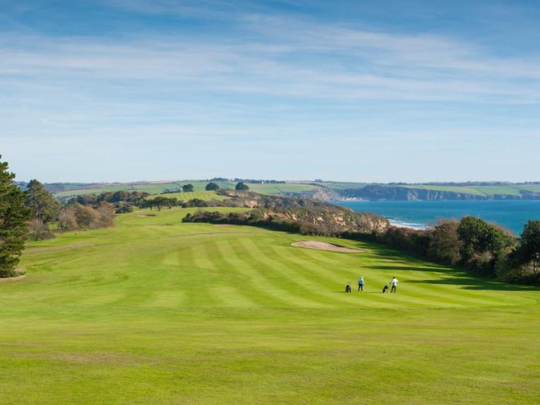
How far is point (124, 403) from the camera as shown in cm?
1201

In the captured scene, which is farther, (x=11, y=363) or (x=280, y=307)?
(x=280, y=307)

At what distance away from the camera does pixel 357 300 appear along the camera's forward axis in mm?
38830

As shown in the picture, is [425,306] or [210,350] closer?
[210,350]

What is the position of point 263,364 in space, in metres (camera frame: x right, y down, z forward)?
(-0.23, 4.85, 15.84)

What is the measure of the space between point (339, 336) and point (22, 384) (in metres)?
13.1

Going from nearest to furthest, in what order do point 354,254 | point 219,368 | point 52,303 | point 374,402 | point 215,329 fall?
1. point 374,402
2. point 219,368
3. point 215,329
4. point 52,303
5. point 354,254

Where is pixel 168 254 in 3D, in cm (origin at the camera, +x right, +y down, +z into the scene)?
(-1315, 677, 6718)

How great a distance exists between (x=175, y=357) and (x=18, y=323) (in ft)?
50.9

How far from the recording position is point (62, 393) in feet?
40.8

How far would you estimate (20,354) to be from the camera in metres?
16.0

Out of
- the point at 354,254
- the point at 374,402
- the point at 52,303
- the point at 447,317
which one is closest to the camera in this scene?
the point at 374,402

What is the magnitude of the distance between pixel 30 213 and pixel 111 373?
1791 inches

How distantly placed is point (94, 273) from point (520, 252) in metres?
44.1

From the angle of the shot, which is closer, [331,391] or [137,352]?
[331,391]

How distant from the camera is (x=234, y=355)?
55.5 feet

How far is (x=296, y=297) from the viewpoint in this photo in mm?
39675

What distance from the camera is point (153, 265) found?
57842 millimetres

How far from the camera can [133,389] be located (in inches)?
514

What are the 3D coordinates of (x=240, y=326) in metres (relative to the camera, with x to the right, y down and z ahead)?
(-1.48, 6.14, 26.01)

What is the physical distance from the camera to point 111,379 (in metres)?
13.7

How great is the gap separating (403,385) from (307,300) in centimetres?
2405

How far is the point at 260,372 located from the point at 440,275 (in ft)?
159
